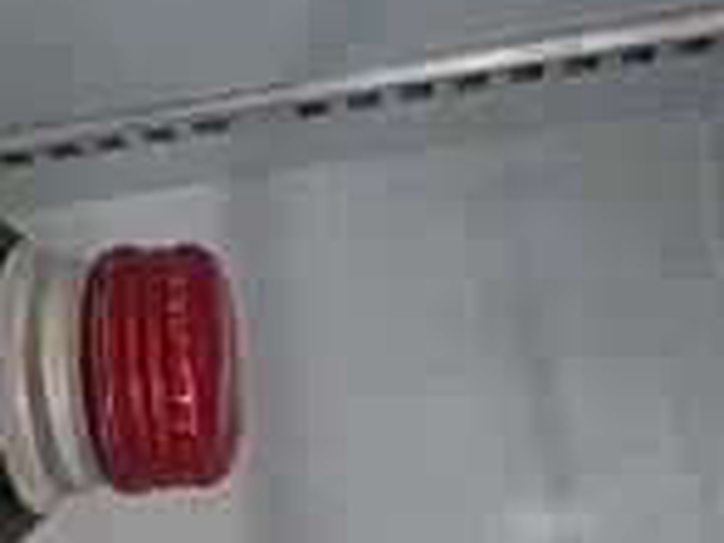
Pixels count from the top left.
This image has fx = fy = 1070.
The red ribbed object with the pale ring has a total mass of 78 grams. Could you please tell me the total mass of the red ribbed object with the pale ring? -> Its total mass is 78 grams.
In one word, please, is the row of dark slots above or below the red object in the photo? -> Above
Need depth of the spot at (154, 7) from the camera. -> About 24.4cm from the camera.
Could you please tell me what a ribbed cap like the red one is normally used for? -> Closing a container
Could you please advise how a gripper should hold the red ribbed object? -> Grip it gently but firmly across its ribbed sides so that it doesn't slip.
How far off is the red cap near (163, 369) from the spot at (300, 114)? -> It's about 17.0cm.
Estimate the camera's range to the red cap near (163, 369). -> About 13.6cm.
